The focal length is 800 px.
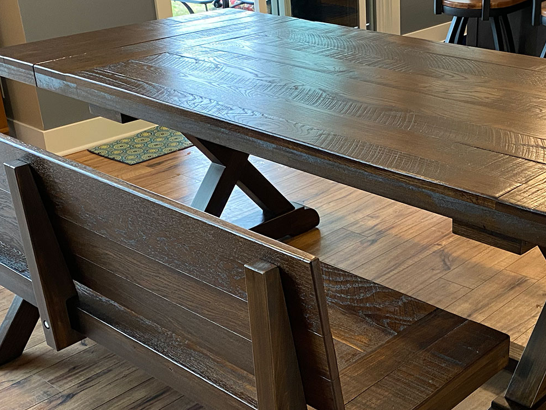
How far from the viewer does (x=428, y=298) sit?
241 cm

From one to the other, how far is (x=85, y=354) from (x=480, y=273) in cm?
126

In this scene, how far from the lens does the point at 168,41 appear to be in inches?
101

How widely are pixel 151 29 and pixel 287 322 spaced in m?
1.83

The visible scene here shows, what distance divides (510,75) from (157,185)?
175cm

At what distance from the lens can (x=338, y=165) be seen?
5.11 ft

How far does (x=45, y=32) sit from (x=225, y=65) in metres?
1.72

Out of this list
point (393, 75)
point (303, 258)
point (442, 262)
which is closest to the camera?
point (303, 258)

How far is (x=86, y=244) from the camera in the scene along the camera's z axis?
4.93ft

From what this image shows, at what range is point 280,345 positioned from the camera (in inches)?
44.2

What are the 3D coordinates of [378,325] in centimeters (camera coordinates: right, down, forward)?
(21, 24, 156)

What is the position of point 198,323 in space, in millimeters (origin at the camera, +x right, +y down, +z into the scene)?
(-122, 196, 1311)

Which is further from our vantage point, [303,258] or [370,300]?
[370,300]

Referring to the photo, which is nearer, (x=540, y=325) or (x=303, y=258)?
(x=303, y=258)

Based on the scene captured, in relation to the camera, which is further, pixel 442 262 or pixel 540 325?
pixel 442 262

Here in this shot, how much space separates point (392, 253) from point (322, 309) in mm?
1690

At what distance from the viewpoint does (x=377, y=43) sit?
238cm

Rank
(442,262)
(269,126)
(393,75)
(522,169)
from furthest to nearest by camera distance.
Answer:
(442,262)
(393,75)
(269,126)
(522,169)

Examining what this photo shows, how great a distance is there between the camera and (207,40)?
101 inches

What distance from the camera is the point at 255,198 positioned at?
113 inches

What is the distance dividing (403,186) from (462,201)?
0.13 meters

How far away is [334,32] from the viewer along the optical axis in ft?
8.35

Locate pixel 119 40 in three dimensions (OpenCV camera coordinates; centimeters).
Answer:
(-48, -51, 260)
